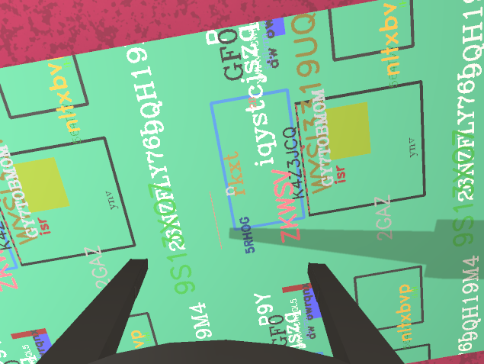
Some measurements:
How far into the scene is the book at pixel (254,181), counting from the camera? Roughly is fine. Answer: 16 centimeters
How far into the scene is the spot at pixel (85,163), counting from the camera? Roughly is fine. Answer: 16 centimeters
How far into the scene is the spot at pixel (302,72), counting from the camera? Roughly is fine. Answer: 15 centimeters
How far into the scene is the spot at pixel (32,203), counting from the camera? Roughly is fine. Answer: 16 centimeters
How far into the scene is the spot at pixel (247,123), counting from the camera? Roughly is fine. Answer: 15 centimeters
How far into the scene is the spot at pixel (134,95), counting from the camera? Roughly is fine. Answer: 15 centimeters
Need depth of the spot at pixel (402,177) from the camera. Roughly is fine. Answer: 16 centimeters
